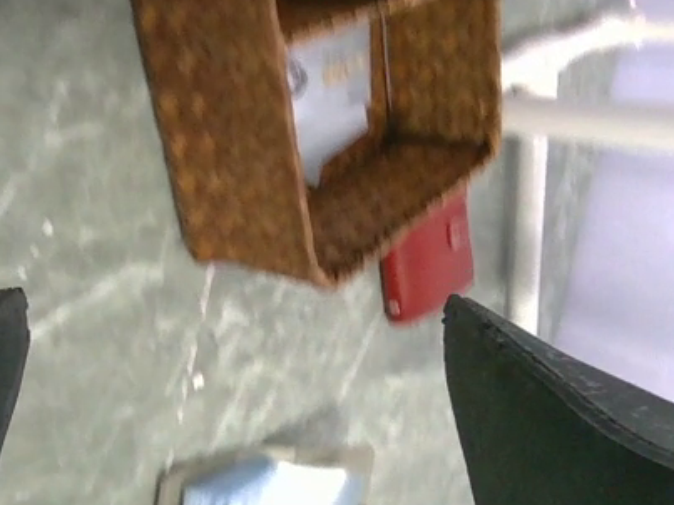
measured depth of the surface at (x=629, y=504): 8cm.
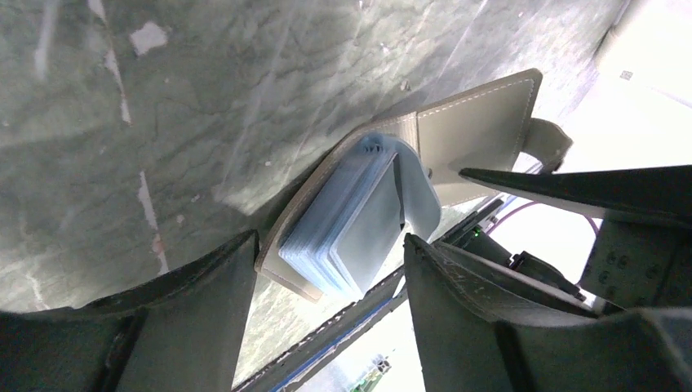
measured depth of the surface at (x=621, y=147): 56cm.
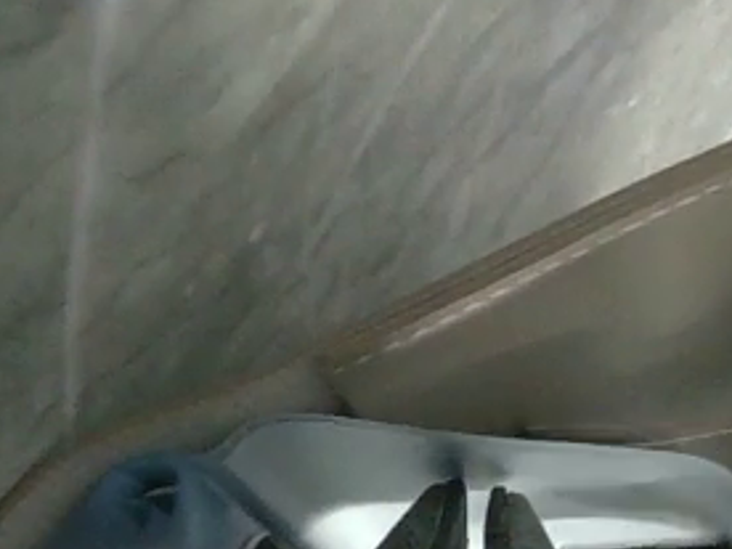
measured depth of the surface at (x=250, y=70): 11cm.
